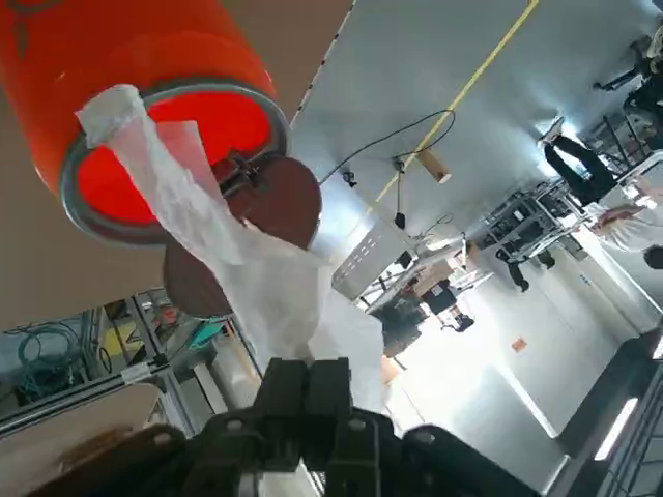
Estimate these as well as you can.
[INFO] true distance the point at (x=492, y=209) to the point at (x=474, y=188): 1332 mm
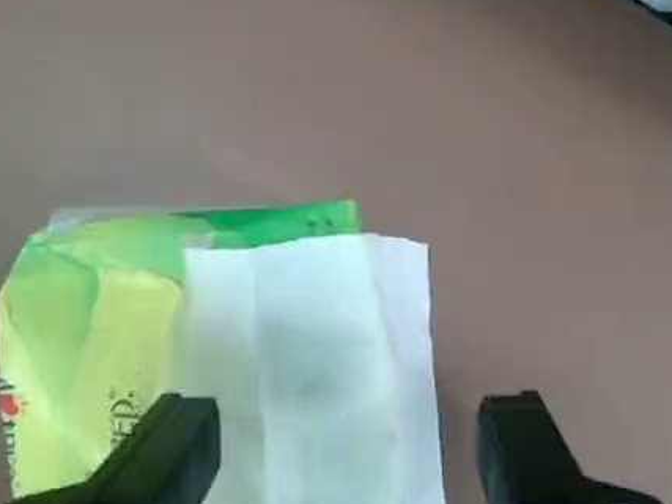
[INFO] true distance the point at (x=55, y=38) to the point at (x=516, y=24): 185 mm
